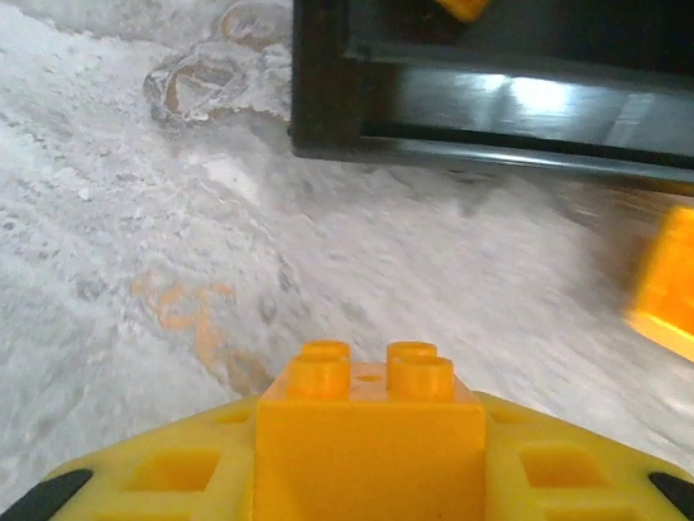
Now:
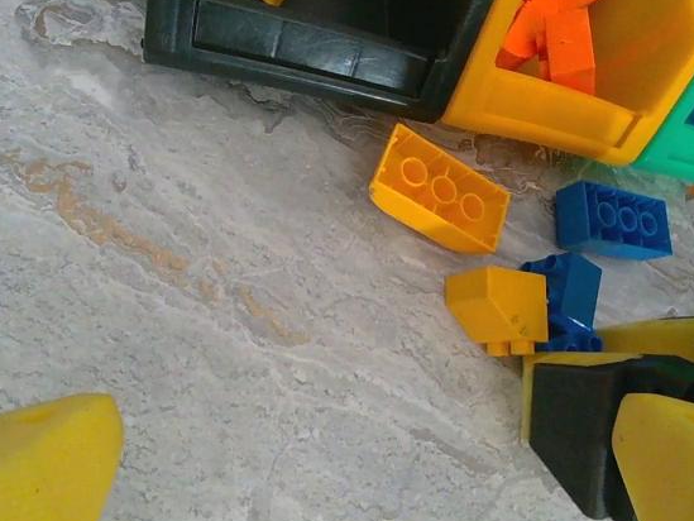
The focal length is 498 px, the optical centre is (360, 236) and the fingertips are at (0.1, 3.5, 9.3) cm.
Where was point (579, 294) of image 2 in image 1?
out of view
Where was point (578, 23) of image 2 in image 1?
out of view
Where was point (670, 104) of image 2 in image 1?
out of view
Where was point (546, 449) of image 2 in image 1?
out of view
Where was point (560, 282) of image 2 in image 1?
out of view
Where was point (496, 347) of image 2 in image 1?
out of view
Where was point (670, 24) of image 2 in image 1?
out of view
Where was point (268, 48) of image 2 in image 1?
[476, 121]
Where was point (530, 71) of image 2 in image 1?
out of view
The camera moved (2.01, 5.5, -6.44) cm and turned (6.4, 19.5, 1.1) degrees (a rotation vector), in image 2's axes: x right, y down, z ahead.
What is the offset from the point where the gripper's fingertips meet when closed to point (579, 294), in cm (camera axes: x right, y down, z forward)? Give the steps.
Match in image 1: out of view, so can't triangulate
Estimated depth ≈ 22.1 cm
Right of the camera = (x - centre x) * depth / focal length = (579 - 360) * 22.1 / 498 = 9.7 cm
Down from the camera = (y - centre y) * depth / focal length = (294 - 236) * 22.1 / 498 = 2.6 cm
Offset = (right, down, depth) - fingertips = (9.7, 2.6, 22.1) - (0.1, 3.5, 9.3) = (9.6, -0.9, 12.8) cm
Between the fingers? no
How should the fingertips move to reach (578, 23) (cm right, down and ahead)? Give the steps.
Match in image 1: out of view, so can't triangulate
Estimated depth ≈ 22.8 cm
Right of the camera ≈ 10.1 cm
Down from the camera ≈ -9.9 cm
Offset = (right, down, depth) - fingertips = (10.1, -9.9, 22.8) - (0.1, 3.5, 9.3) = (10.0, -13.4, 13.5) cm
Between the fingers? no
